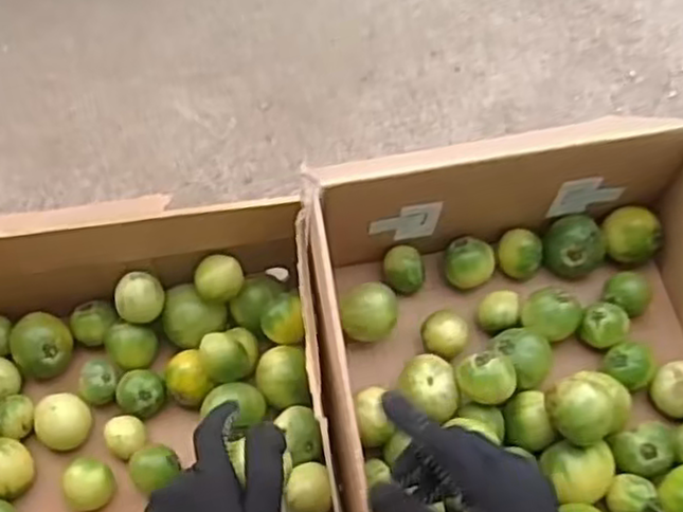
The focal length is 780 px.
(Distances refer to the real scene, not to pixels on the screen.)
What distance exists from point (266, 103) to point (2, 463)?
475mm

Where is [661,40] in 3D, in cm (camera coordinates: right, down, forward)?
(34.2, -22.5, 91.0)

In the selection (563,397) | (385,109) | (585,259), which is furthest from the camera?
(385,109)

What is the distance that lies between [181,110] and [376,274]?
14.12 inches

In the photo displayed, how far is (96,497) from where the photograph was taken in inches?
20.12

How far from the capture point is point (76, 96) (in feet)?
2.830

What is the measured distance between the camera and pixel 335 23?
911 mm

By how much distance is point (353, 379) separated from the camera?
1.870 ft

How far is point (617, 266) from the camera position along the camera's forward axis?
0.609m

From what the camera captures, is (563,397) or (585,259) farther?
(585,259)

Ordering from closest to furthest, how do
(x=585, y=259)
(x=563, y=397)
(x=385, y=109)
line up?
(x=563, y=397) → (x=585, y=259) → (x=385, y=109)

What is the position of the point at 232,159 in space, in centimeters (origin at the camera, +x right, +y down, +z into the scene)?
(-11.4, -9.5, 81.2)

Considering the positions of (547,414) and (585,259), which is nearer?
(547,414)

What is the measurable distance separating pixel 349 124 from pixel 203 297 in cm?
33.8

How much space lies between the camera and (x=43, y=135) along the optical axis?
834 millimetres

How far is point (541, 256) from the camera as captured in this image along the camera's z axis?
605 millimetres

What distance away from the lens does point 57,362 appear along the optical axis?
1.870 feet

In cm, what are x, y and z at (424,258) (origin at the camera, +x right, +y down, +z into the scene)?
(6.1, 0.5, 60.6)

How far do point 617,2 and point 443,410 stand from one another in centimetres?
62.1

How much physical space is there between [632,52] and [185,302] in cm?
59.2

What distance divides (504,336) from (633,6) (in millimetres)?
549

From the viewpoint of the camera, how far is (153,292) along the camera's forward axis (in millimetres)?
556
